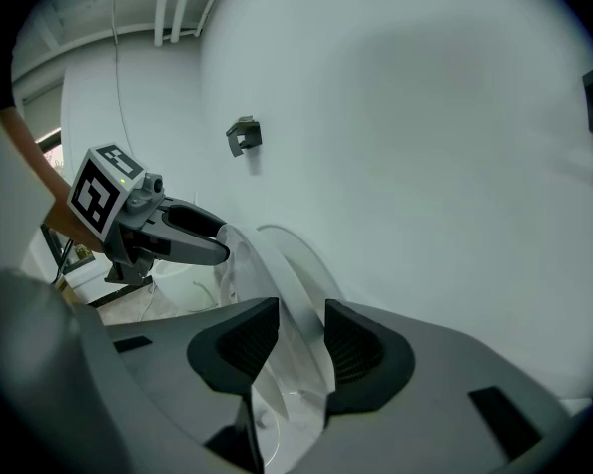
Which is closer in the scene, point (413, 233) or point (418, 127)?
point (418, 127)

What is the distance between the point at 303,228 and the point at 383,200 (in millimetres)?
329

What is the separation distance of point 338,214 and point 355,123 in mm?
254

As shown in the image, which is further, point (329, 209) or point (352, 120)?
point (329, 209)

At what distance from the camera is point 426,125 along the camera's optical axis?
0.619 ft

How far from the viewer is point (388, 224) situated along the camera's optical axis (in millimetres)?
339

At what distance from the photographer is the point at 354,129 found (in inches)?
11.85

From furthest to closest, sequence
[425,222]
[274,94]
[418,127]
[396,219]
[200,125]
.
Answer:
[200,125]
[274,94]
[396,219]
[425,222]
[418,127]

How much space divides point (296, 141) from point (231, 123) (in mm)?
602

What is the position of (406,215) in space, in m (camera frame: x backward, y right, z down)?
(-0.297, 0.251, -0.048)

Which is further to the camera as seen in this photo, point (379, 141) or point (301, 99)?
point (301, 99)

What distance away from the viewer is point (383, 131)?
256 mm

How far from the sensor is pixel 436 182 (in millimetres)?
222

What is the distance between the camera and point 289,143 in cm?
47.9

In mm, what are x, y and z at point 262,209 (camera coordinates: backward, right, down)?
(-802, -187, -151)

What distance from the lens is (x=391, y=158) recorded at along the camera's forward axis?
27.1 cm

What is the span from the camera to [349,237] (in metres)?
0.450

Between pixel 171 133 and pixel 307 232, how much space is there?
5.375 feet

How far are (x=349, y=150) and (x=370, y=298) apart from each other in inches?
18.12

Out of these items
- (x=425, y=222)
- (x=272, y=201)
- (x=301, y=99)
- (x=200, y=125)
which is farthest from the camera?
(x=200, y=125)

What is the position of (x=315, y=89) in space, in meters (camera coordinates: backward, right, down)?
(-0.313, 0.052, -0.409)

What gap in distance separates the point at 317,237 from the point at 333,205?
15.4cm

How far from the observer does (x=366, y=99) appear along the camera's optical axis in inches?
9.60
